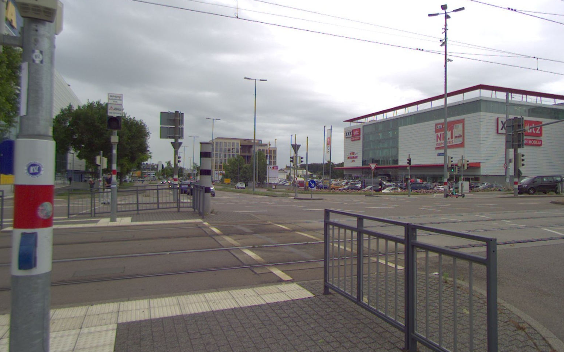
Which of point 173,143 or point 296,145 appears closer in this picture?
point 173,143

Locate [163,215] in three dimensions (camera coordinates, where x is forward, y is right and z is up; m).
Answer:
(11.62, -3.82, -1.21)

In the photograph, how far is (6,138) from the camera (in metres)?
1.94

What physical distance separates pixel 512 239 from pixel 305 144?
197 feet

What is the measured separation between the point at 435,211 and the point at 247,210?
6.87m

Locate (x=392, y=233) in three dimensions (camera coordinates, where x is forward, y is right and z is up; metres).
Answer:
(8.55, 2.60, -1.29)

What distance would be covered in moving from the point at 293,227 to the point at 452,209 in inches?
296

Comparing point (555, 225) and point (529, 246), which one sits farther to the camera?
point (555, 225)

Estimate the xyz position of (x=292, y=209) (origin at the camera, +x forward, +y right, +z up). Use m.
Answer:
(14.14, 0.38, -1.25)

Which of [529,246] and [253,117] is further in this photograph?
[253,117]

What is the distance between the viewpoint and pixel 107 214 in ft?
39.1

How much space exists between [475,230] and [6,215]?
14618 millimetres

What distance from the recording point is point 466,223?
33.5ft

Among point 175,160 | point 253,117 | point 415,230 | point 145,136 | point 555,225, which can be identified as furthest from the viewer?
point 145,136

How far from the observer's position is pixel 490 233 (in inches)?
333

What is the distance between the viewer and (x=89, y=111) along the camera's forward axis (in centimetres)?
4103

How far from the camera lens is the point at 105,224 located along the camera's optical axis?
389 inches

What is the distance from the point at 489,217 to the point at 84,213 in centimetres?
1368

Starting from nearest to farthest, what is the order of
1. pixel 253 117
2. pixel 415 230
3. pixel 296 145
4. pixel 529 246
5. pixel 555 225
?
pixel 529 246 < pixel 415 230 < pixel 555 225 < pixel 296 145 < pixel 253 117

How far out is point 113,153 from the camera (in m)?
41.5

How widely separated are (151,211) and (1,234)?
4.98m

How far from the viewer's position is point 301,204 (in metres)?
16.7

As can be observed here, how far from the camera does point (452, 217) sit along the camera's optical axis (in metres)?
11.5
